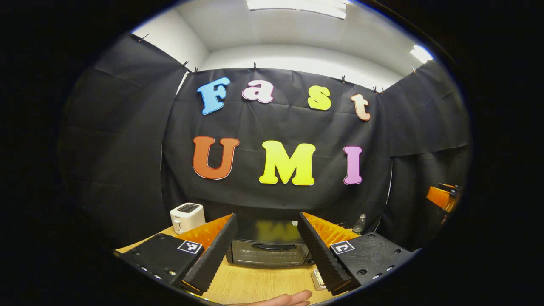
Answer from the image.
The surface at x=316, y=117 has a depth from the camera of 34.7 in.
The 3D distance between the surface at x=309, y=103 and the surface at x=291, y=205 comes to 32.2 in.
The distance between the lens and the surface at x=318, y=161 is 32.9 in.
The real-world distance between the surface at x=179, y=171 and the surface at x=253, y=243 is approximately 28.9 in.
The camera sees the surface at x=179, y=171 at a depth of 30.4 in.
